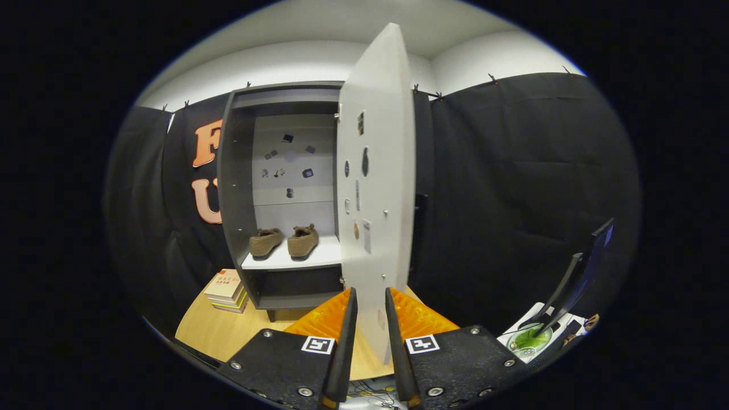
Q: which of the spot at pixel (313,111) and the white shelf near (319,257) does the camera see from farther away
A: The spot at pixel (313,111)
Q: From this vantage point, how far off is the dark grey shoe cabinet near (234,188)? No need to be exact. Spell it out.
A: Four hundred eighty-five millimetres
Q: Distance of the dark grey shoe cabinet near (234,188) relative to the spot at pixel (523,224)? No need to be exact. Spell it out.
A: One thousand two hundred twenty-one millimetres
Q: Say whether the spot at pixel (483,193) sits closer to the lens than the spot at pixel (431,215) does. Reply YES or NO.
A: YES
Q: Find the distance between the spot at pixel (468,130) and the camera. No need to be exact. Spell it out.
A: Nine hundred twenty-four millimetres
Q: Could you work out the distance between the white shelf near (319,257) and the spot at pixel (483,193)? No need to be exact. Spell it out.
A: Nine hundred millimetres
